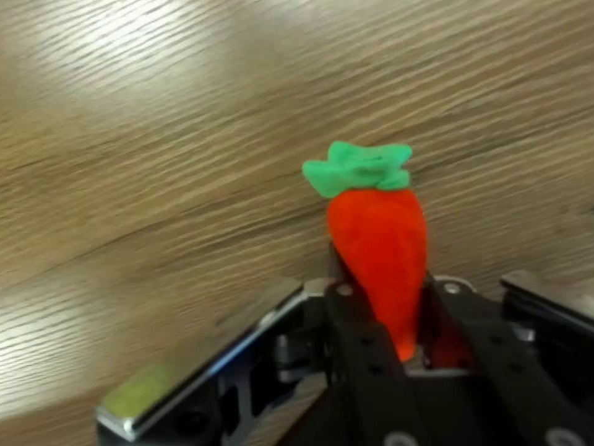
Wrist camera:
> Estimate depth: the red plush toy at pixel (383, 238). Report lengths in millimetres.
143 millimetres.
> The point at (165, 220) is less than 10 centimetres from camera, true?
No.
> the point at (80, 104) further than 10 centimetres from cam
Yes.
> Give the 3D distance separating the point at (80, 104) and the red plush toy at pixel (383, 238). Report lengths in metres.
0.164 metres.
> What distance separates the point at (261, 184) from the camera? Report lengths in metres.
0.223 metres.
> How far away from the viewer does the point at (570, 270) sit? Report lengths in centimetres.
22.5 centimetres.
